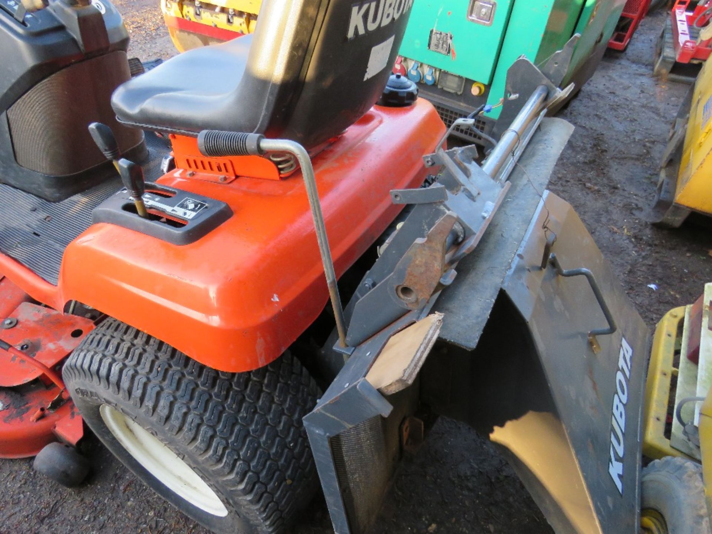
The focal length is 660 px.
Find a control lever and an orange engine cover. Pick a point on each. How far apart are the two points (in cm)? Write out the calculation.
Control lever: pixel (134, 184), depth ~ 140.1 cm
Orange engine cover: pixel (252, 247), depth ~ 141.9 cm
Difference across the image ~ 28.4 cm
Depth difference = 141.9 - 140.1 = 1.8 cm
Distance = sqrt(difference across the image**2 + depth difference**2) = sqrt(28.4**2 + 1.8**2) = 28.5 cm
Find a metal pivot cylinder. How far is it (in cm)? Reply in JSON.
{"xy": [516, 132], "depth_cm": 161.8}
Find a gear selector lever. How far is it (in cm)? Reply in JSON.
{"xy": [121, 164], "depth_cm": 137.7}
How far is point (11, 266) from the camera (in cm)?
198.7
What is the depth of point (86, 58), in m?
2.20
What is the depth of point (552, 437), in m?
1.47
